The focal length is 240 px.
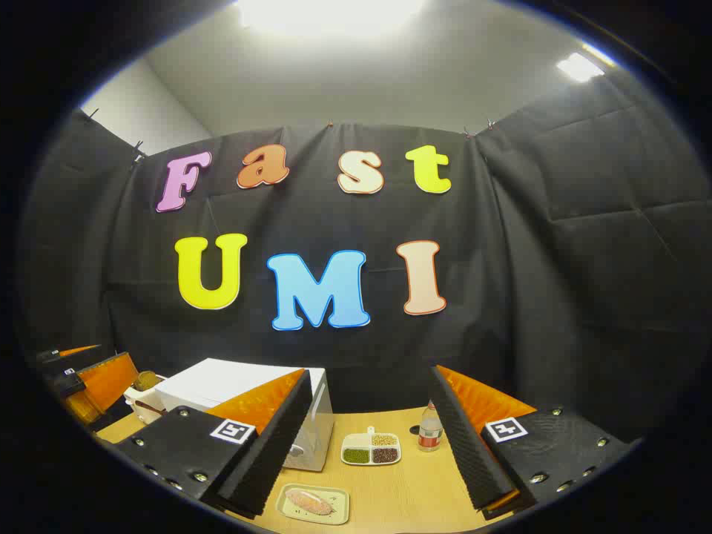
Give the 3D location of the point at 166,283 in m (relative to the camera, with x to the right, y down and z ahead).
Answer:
(-0.720, 0.065, 0.686)

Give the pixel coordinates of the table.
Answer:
(406, 489)

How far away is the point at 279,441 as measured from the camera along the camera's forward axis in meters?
0.076

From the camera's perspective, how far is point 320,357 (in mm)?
755

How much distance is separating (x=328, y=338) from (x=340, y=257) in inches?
12.34

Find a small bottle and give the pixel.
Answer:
(429, 434)

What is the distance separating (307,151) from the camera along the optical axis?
83.6cm

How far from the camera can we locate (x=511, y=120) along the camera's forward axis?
60.6cm

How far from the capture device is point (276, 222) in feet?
2.606

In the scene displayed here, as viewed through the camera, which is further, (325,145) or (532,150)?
(325,145)

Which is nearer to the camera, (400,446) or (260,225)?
(400,446)

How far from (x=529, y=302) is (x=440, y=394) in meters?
0.692

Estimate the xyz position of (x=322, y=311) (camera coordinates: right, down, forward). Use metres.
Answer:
(-0.111, 0.167, 0.776)

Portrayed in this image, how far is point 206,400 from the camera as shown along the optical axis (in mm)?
363

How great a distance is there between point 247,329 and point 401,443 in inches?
25.53

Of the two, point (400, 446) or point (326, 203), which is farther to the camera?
point (326, 203)

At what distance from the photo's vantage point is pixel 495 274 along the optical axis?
0.725 metres

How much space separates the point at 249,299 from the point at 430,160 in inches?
36.00

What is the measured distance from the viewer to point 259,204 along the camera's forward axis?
2.597 feet
